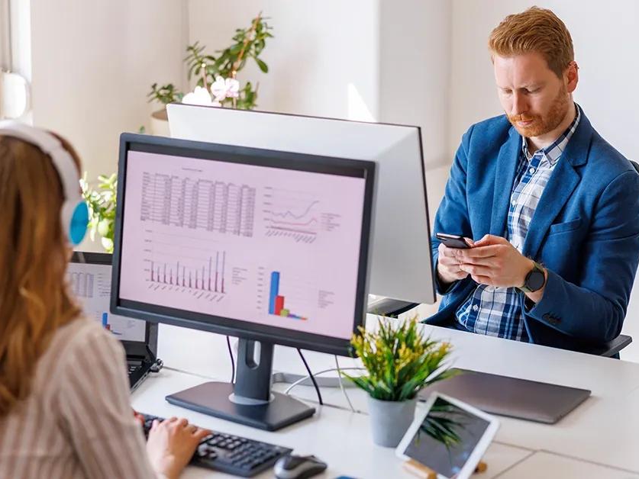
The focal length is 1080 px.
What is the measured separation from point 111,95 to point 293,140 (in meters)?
1.77

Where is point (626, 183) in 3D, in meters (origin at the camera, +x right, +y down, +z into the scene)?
(0.69, -0.13, 2.44)

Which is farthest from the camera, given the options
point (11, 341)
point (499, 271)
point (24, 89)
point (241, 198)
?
point (24, 89)

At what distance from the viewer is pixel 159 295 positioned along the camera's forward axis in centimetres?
200

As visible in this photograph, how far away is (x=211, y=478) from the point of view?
1.68 meters

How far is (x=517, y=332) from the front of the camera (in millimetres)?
2541

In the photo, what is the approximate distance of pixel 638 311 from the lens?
3.92 metres

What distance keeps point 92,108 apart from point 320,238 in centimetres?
196

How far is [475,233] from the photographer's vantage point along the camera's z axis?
2701 mm

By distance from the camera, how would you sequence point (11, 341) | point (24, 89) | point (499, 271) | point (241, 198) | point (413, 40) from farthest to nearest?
point (413, 40), point (24, 89), point (499, 271), point (241, 198), point (11, 341)

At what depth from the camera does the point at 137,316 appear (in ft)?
6.64

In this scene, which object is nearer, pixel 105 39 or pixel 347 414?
pixel 347 414

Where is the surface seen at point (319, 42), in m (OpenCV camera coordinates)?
(0.00, -0.70, 3.83)

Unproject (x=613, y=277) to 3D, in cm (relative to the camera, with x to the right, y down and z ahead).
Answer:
(65, 8, 241)

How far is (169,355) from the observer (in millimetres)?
2275

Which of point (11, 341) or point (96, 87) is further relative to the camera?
point (96, 87)

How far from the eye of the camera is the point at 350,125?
2035 mm

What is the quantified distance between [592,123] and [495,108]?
15.1 inches

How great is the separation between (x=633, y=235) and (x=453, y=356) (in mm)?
519

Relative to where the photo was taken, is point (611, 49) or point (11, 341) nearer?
point (11, 341)

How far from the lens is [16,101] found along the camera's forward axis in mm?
3349

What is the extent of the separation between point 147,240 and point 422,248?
52 cm

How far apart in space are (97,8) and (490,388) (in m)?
2.14
